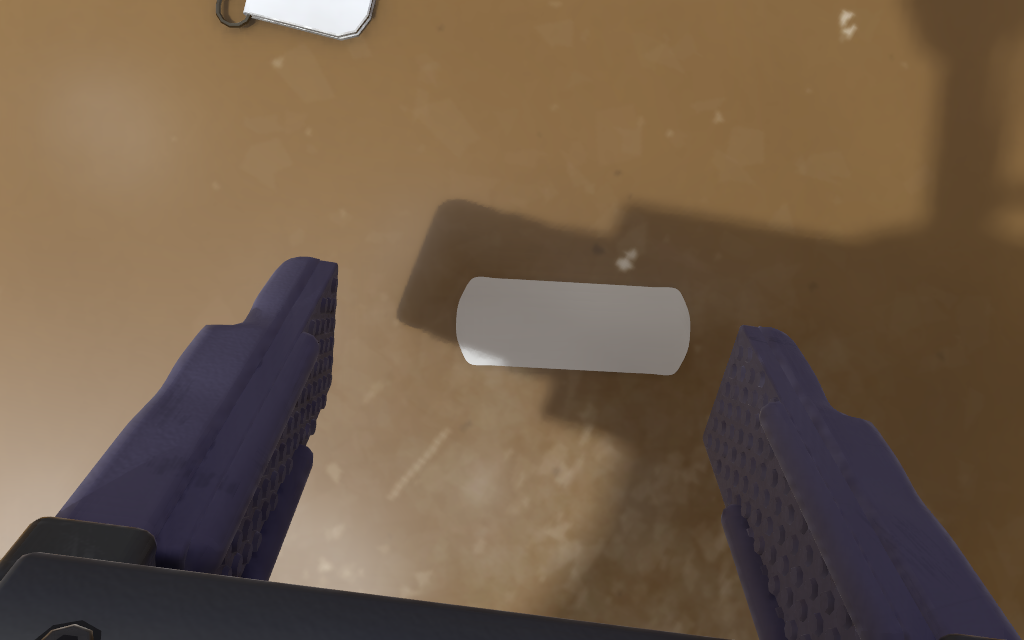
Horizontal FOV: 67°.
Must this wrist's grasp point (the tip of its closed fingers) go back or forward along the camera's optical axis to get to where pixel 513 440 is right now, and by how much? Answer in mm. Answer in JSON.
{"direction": "forward", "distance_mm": 37}

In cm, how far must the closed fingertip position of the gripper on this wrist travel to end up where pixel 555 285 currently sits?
4.1

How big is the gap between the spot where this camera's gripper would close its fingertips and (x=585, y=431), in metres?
0.045

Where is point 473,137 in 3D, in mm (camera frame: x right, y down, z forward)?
(-10, -45, 192)

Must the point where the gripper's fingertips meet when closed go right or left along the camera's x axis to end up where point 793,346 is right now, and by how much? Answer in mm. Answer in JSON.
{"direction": "right", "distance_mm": 49}

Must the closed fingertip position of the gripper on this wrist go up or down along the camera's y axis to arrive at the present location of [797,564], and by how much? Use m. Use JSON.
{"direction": "down", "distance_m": 0.029}

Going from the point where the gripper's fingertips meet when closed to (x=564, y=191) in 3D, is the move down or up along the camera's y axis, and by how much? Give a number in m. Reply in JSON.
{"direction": "up", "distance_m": 0.039}

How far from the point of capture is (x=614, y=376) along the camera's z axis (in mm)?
192

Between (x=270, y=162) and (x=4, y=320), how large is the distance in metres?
0.075

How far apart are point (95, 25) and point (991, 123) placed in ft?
0.741

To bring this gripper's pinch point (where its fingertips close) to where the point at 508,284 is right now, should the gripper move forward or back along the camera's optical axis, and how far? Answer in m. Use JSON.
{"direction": "forward", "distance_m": 0.037}

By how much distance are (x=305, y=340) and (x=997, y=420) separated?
0.568 ft

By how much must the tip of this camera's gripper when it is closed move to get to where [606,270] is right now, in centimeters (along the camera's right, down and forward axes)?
(2.0, -1.9, 3.9)

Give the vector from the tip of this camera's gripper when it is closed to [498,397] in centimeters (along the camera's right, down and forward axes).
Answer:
(-0.7, 1.2, 3.7)

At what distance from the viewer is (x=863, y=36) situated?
196mm

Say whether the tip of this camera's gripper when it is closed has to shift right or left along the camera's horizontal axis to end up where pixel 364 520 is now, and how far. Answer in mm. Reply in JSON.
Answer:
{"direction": "left", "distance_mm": 40}

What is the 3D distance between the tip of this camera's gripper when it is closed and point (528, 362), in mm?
37

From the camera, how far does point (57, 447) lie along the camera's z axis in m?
0.187

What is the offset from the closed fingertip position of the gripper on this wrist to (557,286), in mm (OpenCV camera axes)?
(8, -15, 37)

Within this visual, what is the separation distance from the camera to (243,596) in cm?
6.3
